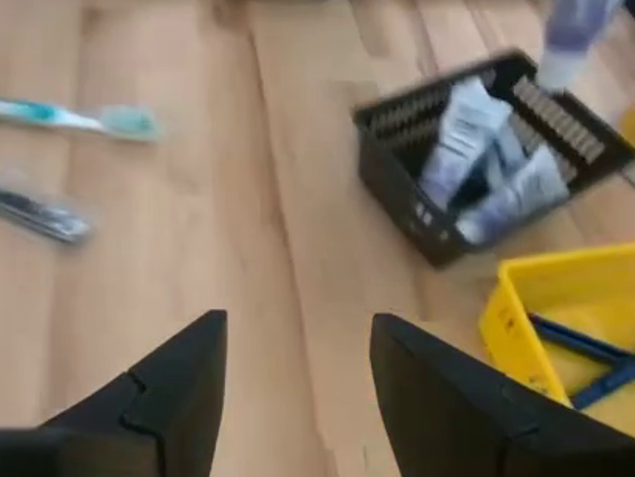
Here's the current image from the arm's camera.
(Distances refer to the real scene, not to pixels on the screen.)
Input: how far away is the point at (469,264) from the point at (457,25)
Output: 25.3 centimetres
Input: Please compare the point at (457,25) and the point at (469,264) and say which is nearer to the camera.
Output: the point at (469,264)
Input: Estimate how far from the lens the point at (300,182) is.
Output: 34.1 centimetres
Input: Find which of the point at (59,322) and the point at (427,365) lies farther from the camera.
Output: the point at (59,322)
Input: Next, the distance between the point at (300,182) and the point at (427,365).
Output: 26.8 centimetres
